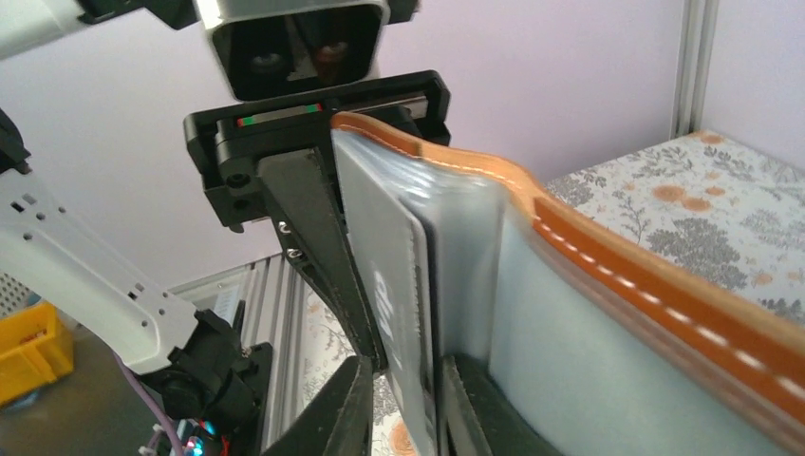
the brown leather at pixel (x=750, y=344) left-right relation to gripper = Right
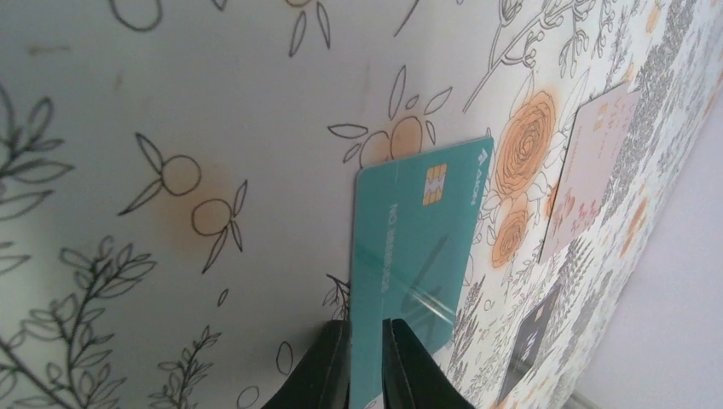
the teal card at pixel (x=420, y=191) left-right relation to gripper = Right
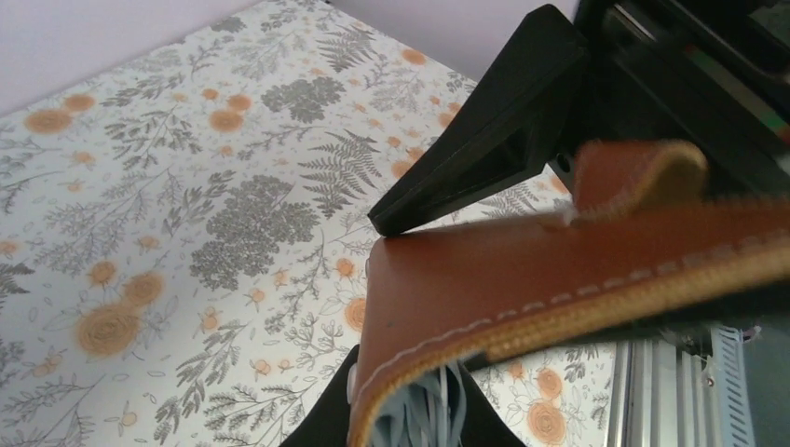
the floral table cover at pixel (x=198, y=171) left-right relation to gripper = Left
